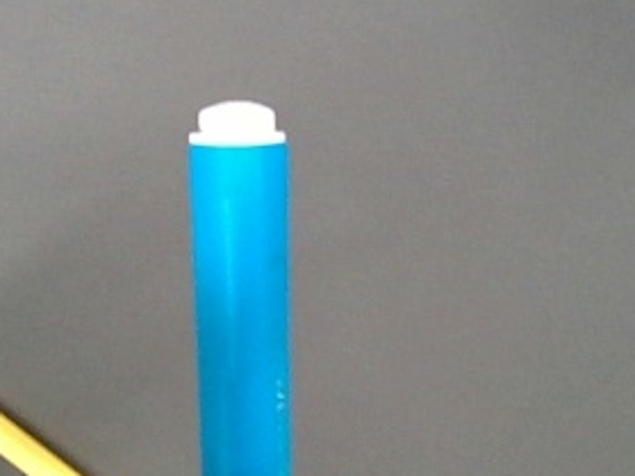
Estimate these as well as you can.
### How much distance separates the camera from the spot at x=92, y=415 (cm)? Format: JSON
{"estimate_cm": 46.4}

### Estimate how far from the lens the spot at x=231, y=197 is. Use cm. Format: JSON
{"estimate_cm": 12.7}

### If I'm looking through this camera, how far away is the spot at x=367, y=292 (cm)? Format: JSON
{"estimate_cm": 45.3}

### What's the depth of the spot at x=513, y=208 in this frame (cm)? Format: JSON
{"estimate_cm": 44.2}

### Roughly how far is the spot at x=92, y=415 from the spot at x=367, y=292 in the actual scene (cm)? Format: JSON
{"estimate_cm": 16.0}

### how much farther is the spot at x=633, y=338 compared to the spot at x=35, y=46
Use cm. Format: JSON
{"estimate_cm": 11.0}

